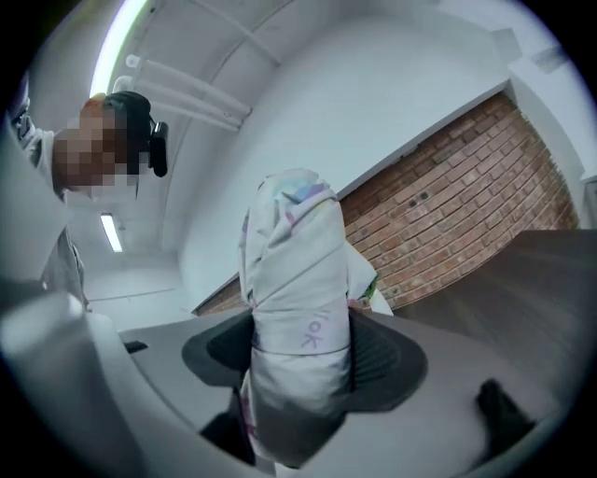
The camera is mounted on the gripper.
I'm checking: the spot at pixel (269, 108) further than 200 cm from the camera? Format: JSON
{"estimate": false}
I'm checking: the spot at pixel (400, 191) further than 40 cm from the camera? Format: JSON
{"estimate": true}
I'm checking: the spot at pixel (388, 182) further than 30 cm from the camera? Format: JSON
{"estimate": true}
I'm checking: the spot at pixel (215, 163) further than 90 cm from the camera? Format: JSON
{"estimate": true}
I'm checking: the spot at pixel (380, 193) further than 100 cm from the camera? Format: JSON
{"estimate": false}
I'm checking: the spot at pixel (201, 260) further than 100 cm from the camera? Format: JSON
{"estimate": true}
